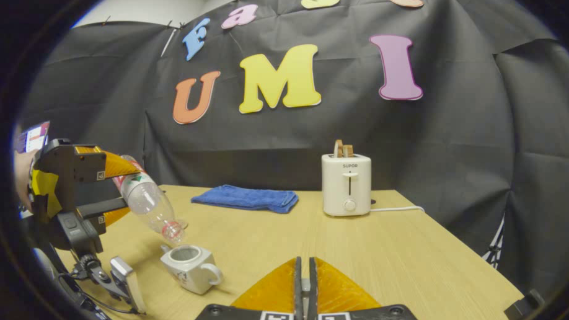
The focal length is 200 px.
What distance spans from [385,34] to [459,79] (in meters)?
0.331

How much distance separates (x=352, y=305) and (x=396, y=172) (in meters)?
0.675

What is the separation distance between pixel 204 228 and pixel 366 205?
1.341ft

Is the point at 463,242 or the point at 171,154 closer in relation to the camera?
the point at 463,242

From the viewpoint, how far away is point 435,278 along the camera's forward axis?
0.539 feet

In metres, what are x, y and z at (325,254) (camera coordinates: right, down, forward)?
(0.067, 0.184, 0.299)

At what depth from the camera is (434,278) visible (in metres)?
0.167

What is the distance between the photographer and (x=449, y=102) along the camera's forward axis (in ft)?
1.554

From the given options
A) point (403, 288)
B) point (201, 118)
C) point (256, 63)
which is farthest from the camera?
point (201, 118)

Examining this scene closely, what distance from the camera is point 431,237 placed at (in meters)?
0.282

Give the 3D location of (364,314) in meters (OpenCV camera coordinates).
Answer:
(0.031, 0.073, 0.054)

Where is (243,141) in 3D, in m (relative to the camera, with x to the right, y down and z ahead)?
(-0.171, -0.091, 0.818)

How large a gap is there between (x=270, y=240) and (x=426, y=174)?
0.570 meters

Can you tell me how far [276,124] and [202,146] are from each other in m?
0.385

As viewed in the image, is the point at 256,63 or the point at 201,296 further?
the point at 256,63

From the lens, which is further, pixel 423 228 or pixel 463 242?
pixel 463 242

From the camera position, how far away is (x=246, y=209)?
22.39 inches

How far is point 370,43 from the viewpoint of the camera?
0.570 metres

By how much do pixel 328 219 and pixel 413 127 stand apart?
0.452m

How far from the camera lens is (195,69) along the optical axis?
96.7cm

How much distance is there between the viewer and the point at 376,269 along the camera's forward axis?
230 mm

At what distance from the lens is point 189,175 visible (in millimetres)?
940

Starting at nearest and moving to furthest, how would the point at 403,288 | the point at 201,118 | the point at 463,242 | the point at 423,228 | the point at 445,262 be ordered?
the point at 403,288, the point at 445,262, the point at 423,228, the point at 463,242, the point at 201,118
